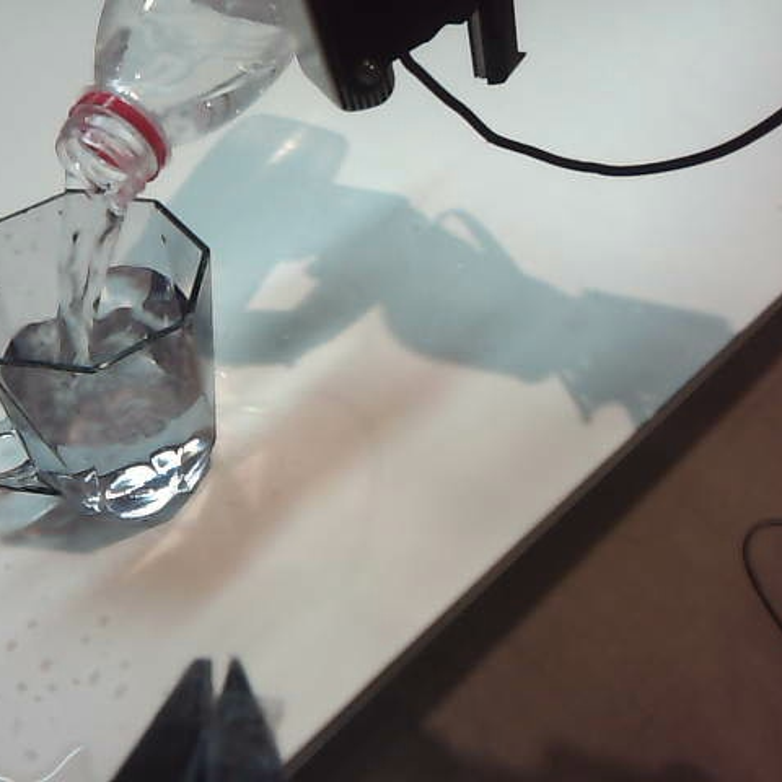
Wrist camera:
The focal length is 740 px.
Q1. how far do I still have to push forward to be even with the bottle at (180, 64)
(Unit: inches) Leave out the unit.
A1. 7.7

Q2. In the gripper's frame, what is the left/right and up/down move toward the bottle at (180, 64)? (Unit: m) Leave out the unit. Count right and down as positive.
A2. (-0.028, -0.056)

